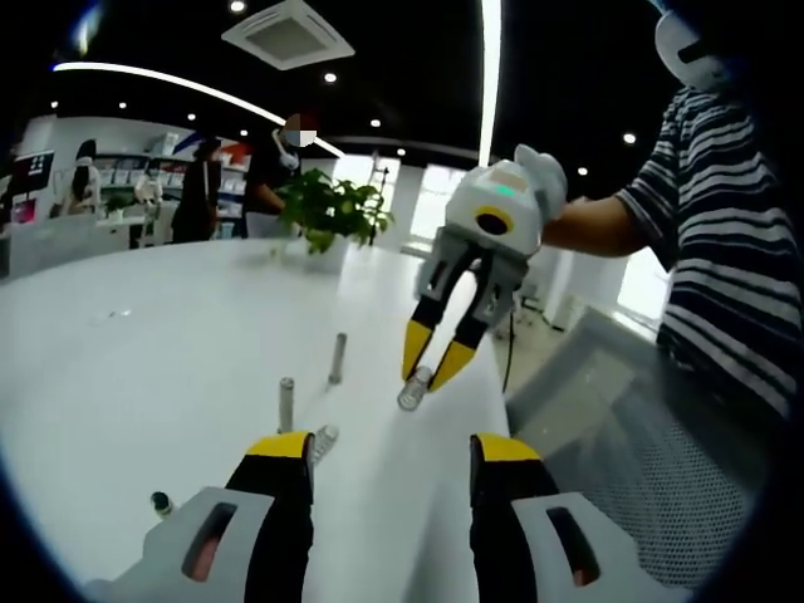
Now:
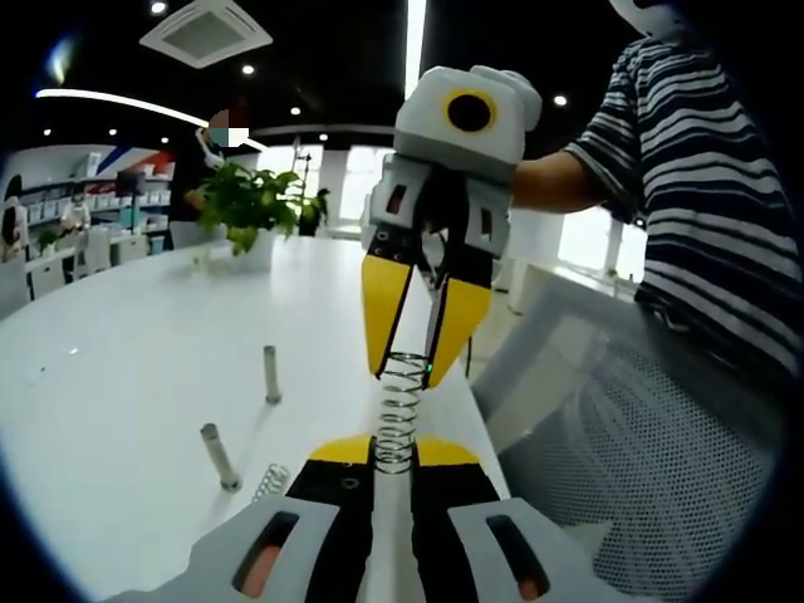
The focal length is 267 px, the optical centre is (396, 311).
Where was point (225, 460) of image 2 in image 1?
[290, 411]
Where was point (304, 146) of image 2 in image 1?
[382, 158]
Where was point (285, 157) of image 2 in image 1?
[363, 167]
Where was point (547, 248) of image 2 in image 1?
[607, 290]
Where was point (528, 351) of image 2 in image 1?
[560, 378]
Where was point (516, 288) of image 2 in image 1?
[571, 327]
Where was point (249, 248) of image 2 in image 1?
[325, 249]
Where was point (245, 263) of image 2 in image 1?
[320, 261]
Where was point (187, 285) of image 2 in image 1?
[261, 273]
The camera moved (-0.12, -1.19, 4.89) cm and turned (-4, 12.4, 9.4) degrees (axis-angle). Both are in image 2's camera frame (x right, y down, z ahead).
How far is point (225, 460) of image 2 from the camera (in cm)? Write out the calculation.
In image 1: (290, 411)
Lens distortion: too large to triangulate
Depth by eye ≈ 12.2 cm
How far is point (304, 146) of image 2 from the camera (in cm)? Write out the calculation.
In image 1: (382, 158)
Lens distortion: too large to triangulate
Depth by eye ≈ 409.2 cm
